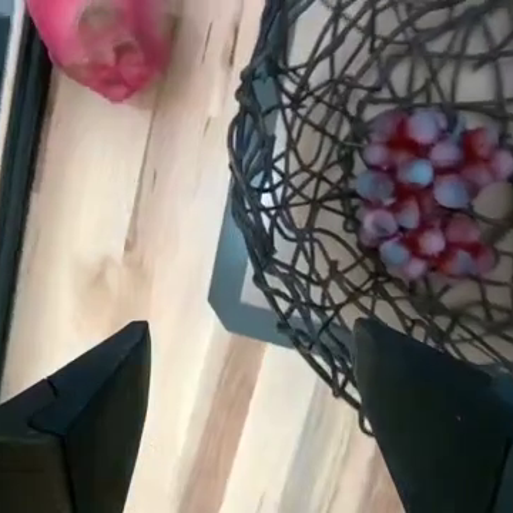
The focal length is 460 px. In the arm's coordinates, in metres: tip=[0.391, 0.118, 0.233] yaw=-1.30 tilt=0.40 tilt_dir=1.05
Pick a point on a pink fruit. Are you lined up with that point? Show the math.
Pink fruit: pixel (104, 36)
Going straight down, the gripper lands at: (314, 271)
Error right in the picture ≈ -0.124 m
Error up in the picture ≈ 0.147 m
Picture right, in the arm's axes = (cos(yaw), sin(yaw)) = (cos(-1.30), sin(-1.30)) = (0.267, -0.964)
Picture up, in the arm's axes = (-sin(yaw), cos(yaw)) = (0.964, 0.267)
Move = error right * picture right + error up * picture up = -0.124 * (0.267, -0.964) + 0.147 * (0.964, 0.267) = (0.109, 0.159) m
Goal = tip + move = (0.391, 0.118) + (0.109, 0.159) = (0.500, 0.277) m
Length of the move = sqrt(0.109^2 + 0.159^2) = 0.193 m
Lined up (within 0.02 m)? 0.193 >= 0.02, so no
